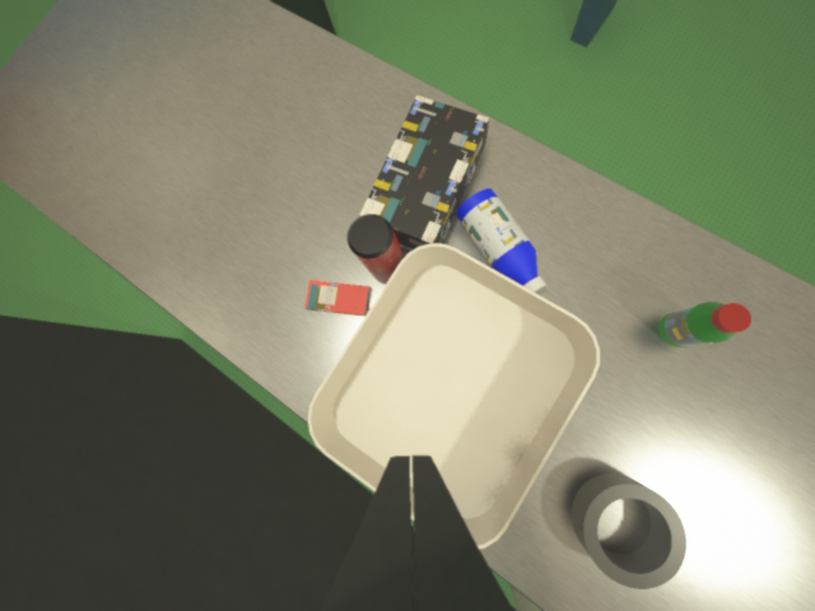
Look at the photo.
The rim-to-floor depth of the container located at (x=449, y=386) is 8.4 cm.
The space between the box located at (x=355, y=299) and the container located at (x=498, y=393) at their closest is 2.1 cm.
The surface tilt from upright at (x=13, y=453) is 0°.
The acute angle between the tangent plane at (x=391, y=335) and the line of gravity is 90°.
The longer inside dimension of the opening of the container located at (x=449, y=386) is 27.6 cm.
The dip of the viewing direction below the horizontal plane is 78°.
